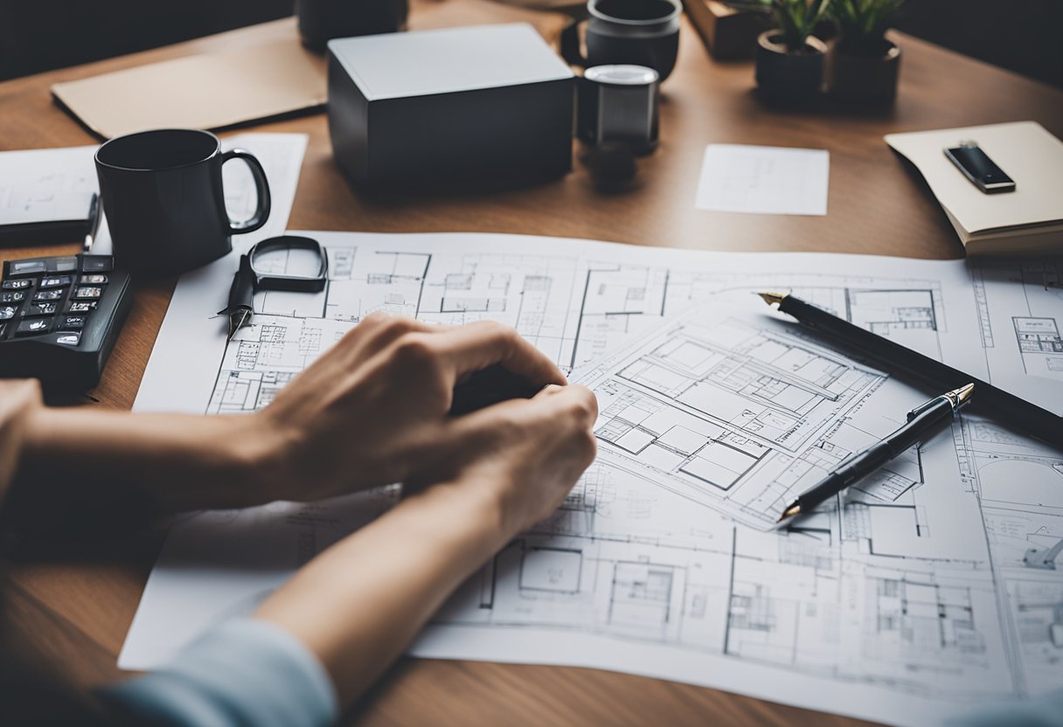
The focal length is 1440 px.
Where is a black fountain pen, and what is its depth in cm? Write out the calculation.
Pixel: (882, 450)
Opposite edges: (776, 524), (974, 386)
Size in the image = sqrt((974 - 776)^2 + (524 - 386)^2) = 241 px
Physical size: about 14.5 cm
Distance = focal length * physical size / size in the image = 1440 * 14.5 / 241 = 86.6 cm
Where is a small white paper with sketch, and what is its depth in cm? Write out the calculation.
Pixel: (763, 180)
Opposite edges: (700, 178), (827, 181)
Size in the image = sqrt((827 - 700)^2 + (181 - 178)^2) = 127 px
Physical size: about 10.0 cm
Distance = focal length * physical size / size in the image = 1440 * 10.0 / 127 = 113.4 cm
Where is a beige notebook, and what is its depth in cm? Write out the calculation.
Pixel: (201, 91)
Opposite edges: (67, 107), (324, 73)
Size in the image = sqrt((324 - 67)^2 + (107 - 73)^2) = 259 px
Physical size: about 22.3 cm
Distance = focal length * physical size / size in the image = 1440 * 22.3 / 259 = 124.0 cm
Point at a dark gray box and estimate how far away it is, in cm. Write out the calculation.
Pixel: (449, 107)
Opposite edges: (329, 107), (573, 107)
Size in the image = 573 - 329 = 244 px
Physical size: about 18.9 cm
Distance = focal length * physical size / size in the image = 1440 * 18.9 / 244 = 111.5 cm
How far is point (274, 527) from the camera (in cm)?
81.7
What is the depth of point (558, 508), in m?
0.836
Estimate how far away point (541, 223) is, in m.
1.079
